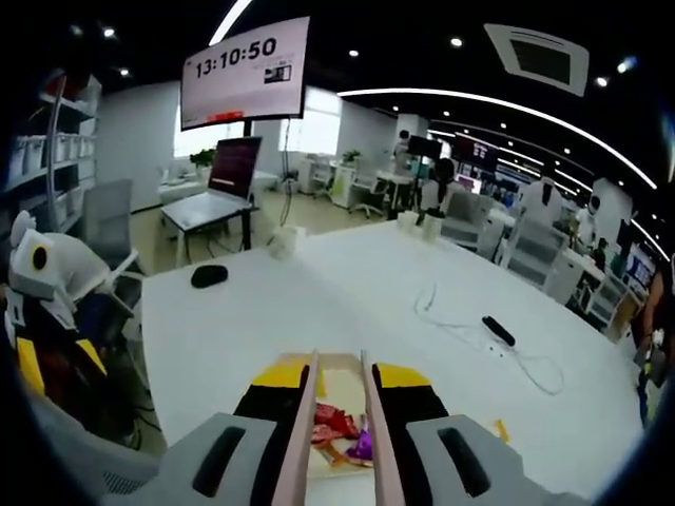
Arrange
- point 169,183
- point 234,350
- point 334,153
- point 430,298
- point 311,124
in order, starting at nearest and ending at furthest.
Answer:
point 234,350
point 430,298
point 169,183
point 311,124
point 334,153

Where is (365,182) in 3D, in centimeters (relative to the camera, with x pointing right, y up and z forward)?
(41.1, 134.8, 364.6)

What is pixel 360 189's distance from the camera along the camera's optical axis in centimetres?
381.3

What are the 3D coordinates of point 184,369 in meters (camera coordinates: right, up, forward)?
(-0.262, -0.180, 0.271)

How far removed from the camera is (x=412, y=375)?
89 mm

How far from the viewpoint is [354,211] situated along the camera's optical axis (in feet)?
12.956

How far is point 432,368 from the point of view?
35.7 centimetres

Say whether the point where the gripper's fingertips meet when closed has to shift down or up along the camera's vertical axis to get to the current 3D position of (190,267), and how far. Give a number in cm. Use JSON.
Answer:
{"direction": "up", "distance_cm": 3.9}

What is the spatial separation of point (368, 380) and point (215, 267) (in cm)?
54.0

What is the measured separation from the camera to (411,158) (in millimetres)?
3752

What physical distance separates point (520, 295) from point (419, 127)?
5.942 m

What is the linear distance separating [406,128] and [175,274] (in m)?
6.390

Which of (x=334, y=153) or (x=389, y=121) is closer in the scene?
(x=334, y=153)

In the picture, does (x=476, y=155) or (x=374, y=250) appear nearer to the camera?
(x=374, y=250)

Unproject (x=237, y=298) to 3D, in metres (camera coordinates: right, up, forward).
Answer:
(-0.232, -0.084, 0.458)

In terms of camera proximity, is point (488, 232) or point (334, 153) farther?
point (334, 153)

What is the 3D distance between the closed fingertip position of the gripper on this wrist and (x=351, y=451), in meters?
0.199

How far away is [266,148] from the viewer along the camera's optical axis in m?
4.024

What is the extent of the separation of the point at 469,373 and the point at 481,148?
2.726 meters

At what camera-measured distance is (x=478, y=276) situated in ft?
2.338

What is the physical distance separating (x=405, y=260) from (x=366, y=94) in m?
5.553

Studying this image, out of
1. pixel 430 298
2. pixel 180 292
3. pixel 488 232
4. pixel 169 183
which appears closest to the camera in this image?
pixel 180 292

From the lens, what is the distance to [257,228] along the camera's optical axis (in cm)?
276.1

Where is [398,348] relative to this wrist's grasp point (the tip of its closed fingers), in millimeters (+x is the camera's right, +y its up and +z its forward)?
(98, -112, 271)

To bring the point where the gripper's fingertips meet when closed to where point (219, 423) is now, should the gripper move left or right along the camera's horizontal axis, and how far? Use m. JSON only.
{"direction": "left", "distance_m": 0.050}

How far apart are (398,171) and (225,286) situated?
4.151 m

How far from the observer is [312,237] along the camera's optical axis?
2.636ft
